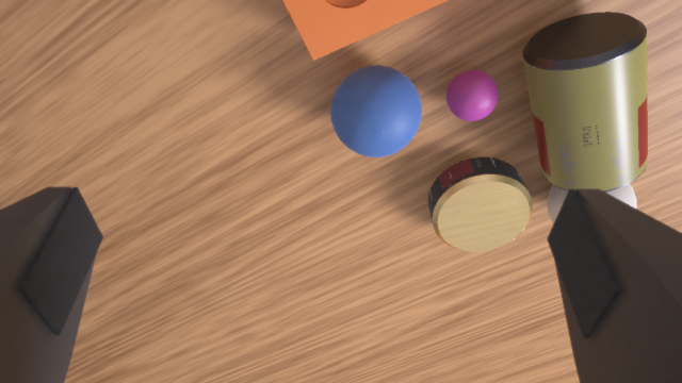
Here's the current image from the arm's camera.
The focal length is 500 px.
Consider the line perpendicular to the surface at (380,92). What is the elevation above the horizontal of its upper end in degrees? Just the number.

39

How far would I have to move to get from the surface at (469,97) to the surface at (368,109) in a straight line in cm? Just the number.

7.8

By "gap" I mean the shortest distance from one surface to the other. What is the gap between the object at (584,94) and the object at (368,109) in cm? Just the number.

7.4

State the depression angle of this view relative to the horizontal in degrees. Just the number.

54

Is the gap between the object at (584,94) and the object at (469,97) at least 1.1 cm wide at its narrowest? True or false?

true

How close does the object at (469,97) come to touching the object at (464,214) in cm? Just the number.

4.7

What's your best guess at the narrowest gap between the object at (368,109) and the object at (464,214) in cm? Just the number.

6.2

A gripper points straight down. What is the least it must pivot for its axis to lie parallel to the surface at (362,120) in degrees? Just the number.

65

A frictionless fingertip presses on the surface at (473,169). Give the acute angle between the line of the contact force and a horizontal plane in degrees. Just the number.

0

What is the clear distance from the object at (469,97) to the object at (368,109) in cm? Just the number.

2.2

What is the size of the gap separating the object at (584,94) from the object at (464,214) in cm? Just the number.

1.8

